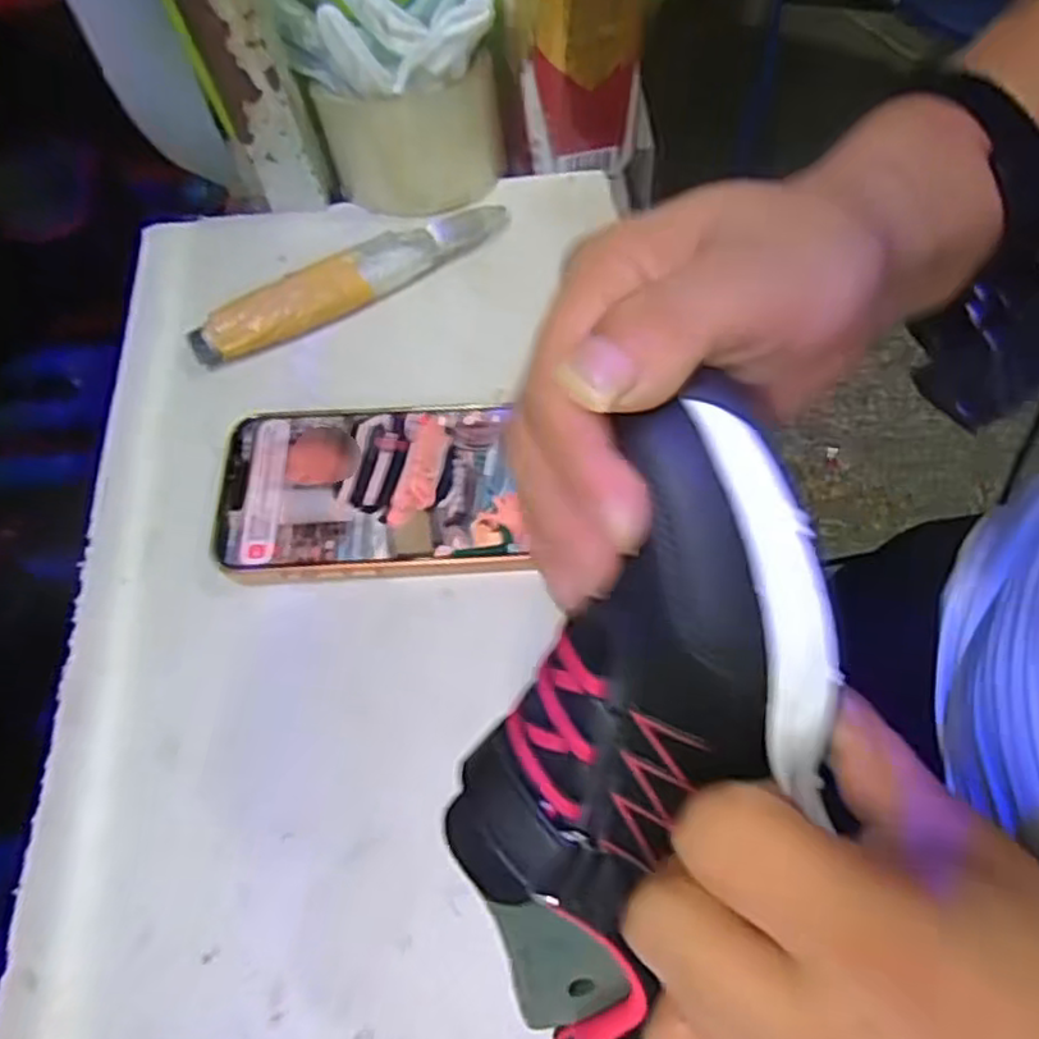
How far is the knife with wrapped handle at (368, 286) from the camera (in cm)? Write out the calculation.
Endpoints: (193, 352), (505, 211)
True span ≈ 17.0 cm
Span in the image = √((505 - 193)² + (352 - 211)²) = 342 px
Focal length ≈ 830 px
Depth = focal length × true span / span in the image = 830 × 17.0 / 342 = 41.3 cm
